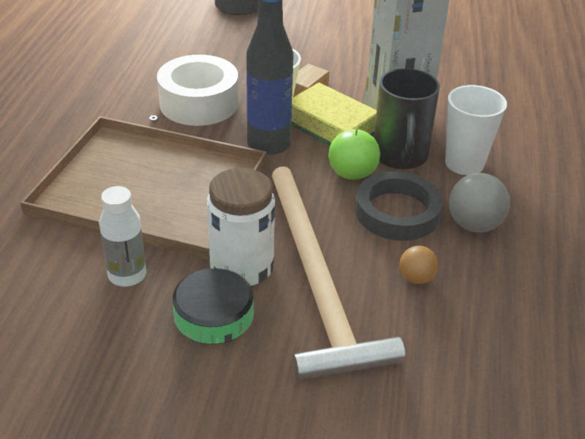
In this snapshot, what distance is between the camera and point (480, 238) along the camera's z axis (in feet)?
3.271

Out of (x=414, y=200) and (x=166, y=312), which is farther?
(x=414, y=200)

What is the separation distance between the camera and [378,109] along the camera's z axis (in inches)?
42.28

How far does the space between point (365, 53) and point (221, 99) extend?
30.0cm

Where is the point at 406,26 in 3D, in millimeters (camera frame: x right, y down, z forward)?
(146, -247, 1061)

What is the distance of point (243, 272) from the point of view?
90.2cm

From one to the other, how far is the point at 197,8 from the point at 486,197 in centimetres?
70.8

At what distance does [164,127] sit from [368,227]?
1.128 feet

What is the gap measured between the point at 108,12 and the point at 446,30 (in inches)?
22.73

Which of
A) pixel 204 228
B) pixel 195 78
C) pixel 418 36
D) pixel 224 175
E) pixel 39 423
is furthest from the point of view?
pixel 195 78

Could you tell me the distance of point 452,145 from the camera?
107.3 cm

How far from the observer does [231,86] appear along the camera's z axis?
115.6 centimetres

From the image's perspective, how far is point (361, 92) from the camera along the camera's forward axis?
124.3 cm

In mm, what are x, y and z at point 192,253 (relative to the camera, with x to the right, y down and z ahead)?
(-116, 39, 957)

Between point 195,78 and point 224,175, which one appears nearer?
point 224,175

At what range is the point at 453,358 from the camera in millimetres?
854

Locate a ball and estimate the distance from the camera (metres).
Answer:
(479, 203), 0.958 metres

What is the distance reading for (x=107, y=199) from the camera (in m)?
0.857
